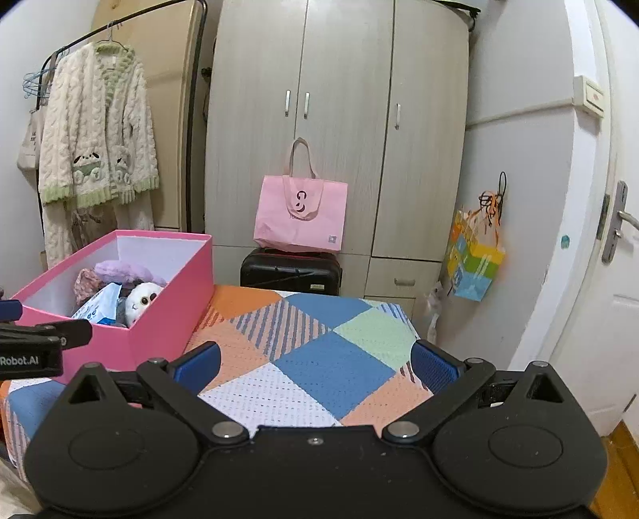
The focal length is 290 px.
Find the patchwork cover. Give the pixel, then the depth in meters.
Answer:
(328,367), 0.375 meters

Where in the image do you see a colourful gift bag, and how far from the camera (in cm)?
(475, 260), 80.1 cm

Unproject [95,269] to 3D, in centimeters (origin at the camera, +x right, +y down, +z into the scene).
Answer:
(-30.1, -0.9, 32.8)

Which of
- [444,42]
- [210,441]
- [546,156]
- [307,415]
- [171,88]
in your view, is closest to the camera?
[210,441]

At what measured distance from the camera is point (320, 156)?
1.073m

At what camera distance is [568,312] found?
1.929 feet

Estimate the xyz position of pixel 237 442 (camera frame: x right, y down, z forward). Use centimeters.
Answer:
(-1.6, 3.3, 5.2)

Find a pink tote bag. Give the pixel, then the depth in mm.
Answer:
[302,215], 1043 mm

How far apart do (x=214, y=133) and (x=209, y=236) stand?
0.769 metres

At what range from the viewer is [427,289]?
1317mm

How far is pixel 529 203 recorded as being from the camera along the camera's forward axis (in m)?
0.658

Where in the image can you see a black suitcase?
(291, 272)

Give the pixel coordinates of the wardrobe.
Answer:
[340, 119]

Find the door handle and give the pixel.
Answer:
(623, 217)

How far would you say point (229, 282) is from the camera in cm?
126.9

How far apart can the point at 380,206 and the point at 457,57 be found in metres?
0.769

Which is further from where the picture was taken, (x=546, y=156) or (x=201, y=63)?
(x=201, y=63)

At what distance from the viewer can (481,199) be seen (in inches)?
33.59

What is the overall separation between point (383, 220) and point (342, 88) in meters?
0.560

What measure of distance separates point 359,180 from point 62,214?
3.720 feet

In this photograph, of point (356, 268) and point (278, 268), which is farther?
point (356, 268)

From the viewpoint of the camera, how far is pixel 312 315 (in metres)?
0.488

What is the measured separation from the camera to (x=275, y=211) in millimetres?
1044
